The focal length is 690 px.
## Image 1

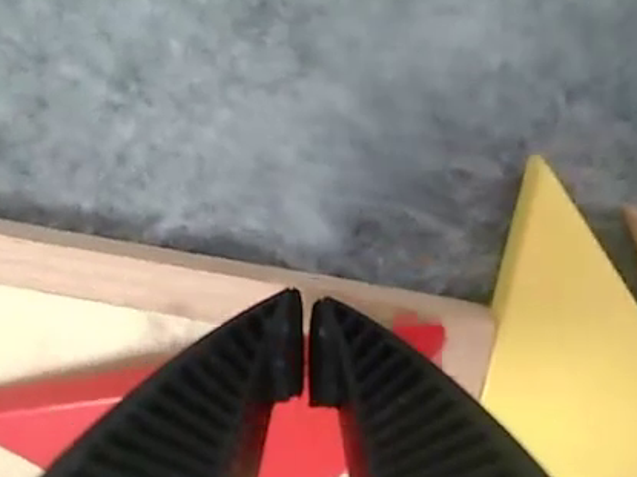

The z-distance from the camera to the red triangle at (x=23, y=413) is 143 mm.
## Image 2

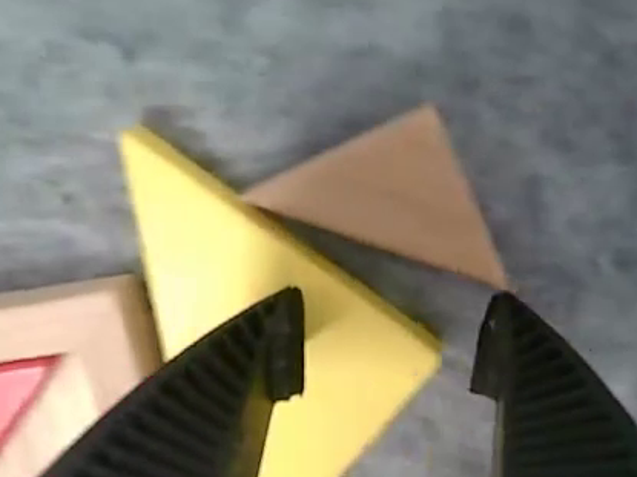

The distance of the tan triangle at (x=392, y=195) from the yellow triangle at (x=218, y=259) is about 32 mm.
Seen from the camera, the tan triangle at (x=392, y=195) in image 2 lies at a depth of 120 mm.
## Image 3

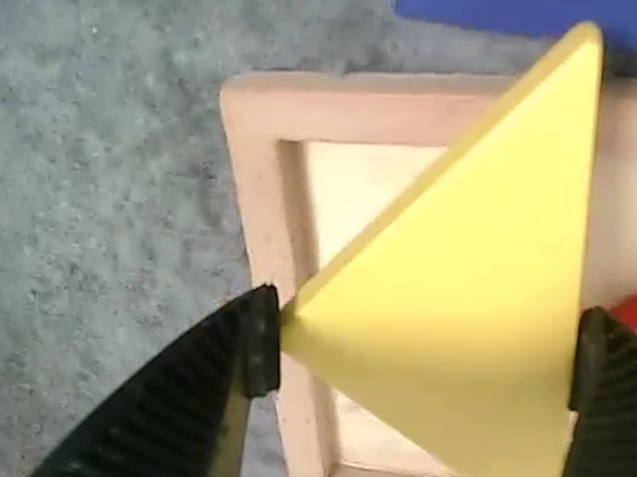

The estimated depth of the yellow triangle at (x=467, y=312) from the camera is 112 mm.
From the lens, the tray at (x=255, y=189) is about 138 mm away.
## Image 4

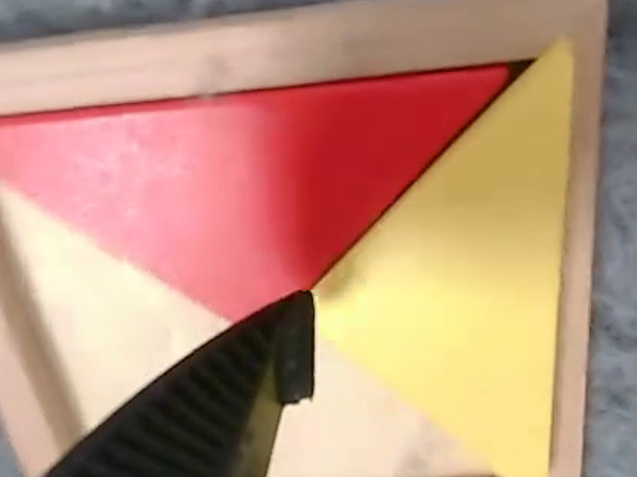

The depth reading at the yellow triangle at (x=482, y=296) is 129 mm.
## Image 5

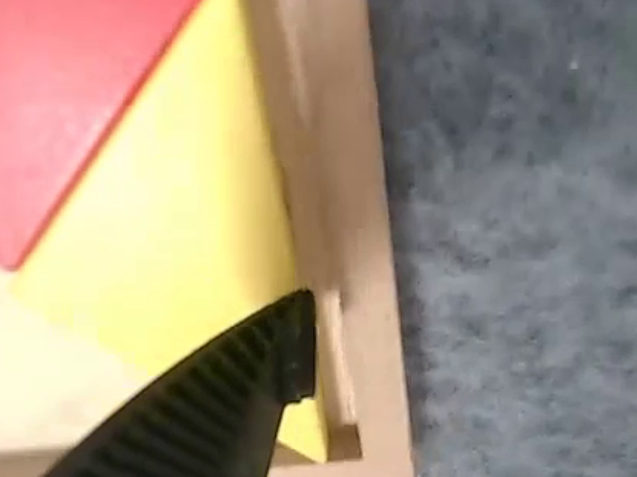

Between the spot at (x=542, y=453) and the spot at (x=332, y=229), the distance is 76 mm.
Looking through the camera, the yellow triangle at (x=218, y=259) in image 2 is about 123 mm away.
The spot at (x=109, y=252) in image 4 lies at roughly 140 mm from the camera.
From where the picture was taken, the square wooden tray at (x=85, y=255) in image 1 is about 133 mm away.
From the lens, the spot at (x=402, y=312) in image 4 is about 132 mm away.
